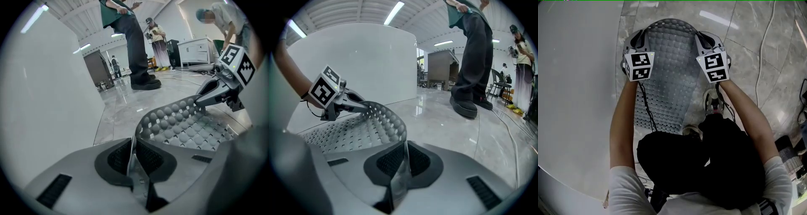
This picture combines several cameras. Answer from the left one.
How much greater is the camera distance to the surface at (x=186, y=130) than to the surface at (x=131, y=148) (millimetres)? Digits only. 40
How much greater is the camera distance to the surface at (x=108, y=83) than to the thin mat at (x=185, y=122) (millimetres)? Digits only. 972
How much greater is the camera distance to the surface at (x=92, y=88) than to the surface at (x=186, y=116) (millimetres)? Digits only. 182
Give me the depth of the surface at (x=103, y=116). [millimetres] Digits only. 334
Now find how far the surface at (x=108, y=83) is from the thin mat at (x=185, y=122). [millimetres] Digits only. 1254
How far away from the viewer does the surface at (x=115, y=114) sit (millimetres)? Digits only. 310
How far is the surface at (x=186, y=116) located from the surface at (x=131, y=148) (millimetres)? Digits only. 166
